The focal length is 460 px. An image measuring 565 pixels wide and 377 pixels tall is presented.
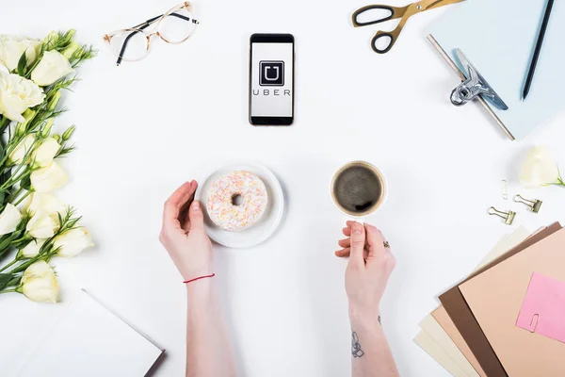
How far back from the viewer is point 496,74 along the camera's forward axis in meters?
0.91

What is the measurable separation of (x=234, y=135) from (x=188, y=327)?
39cm

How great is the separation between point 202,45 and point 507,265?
75 centimetres

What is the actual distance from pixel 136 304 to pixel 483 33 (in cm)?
89

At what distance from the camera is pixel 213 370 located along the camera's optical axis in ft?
2.89

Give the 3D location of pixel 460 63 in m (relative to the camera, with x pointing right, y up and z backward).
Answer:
(0.35, 0.25, -0.92)

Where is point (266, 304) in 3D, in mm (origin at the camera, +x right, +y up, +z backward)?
(-33, -236, -930)

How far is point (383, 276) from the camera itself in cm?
86

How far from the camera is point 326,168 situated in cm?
93

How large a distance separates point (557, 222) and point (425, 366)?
1.27 ft

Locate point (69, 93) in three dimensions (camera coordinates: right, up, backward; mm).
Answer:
(-450, 200, -967)

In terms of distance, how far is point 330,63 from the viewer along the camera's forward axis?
0.94 metres

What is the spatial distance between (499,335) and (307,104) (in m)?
0.59

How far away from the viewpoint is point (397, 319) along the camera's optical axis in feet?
3.00

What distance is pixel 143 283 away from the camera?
37.2 inches

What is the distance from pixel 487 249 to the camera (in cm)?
92

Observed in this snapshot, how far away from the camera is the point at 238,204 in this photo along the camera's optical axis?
0.89 m

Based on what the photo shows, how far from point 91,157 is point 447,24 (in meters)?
0.78
